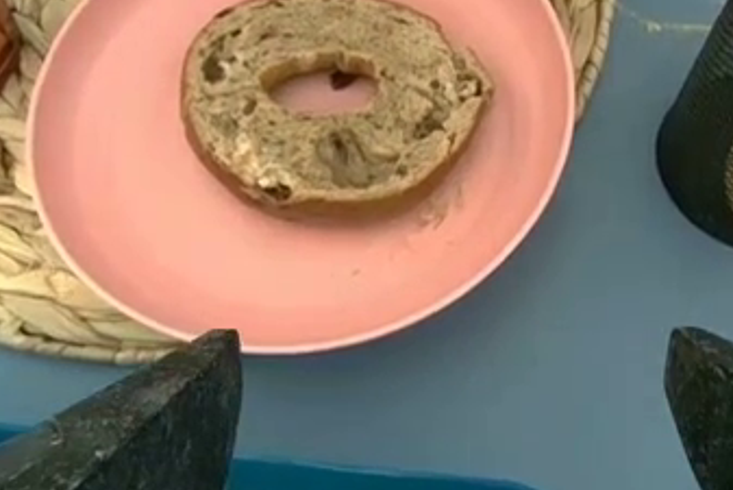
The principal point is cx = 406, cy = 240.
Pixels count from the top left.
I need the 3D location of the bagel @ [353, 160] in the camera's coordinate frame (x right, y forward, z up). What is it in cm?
(-1.8, 24.5, 2.8)
